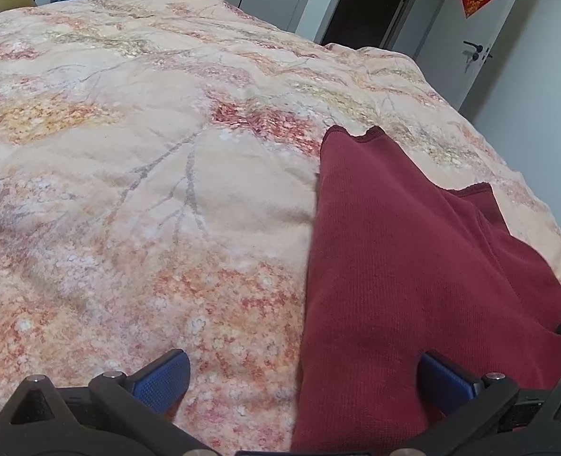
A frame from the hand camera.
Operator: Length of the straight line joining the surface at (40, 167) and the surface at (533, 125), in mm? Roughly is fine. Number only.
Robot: 2250
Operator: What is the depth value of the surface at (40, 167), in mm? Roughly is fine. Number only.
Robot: 196
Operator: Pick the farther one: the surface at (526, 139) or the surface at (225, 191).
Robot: surface at (526, 139)
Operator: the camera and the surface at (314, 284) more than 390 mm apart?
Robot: No.
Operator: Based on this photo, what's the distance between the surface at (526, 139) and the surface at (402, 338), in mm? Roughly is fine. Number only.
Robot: 2166
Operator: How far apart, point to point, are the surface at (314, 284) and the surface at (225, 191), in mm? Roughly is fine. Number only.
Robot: 107
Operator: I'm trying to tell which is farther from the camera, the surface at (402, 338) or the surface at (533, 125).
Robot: surface at (533, 125)
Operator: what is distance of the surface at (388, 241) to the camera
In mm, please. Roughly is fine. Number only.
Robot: 167
